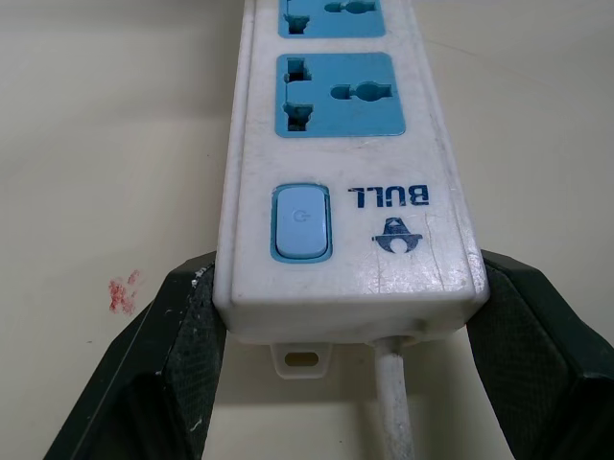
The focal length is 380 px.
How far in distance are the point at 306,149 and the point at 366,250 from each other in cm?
3.0

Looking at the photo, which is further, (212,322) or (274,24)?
(274,24)

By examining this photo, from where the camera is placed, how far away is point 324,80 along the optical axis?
0.342ft

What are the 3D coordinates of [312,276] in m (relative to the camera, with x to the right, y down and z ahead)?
(0.001, 0.009, 0.075)

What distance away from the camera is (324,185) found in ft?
0.28

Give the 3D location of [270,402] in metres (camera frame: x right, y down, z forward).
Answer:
(-0.010, 0.044, 0.098)

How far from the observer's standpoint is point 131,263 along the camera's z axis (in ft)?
0.38

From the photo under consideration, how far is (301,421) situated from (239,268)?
4.7 centimetres

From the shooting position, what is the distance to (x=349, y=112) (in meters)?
0.10

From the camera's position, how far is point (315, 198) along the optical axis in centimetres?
8.4

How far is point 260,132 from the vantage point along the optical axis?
0.10 metres

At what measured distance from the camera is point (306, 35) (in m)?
0.11

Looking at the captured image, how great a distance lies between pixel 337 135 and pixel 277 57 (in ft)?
0.11

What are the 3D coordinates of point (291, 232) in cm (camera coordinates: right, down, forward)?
(-0.3, 0.0, 8.0)

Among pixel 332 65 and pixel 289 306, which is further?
pixel 332 65

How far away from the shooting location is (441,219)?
82 mm

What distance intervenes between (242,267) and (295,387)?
4.2cm

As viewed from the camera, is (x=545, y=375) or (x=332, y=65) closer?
(x=545, y=375)

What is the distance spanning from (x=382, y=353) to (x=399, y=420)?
0.01 meters

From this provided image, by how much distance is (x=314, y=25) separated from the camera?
11.6 centimetres
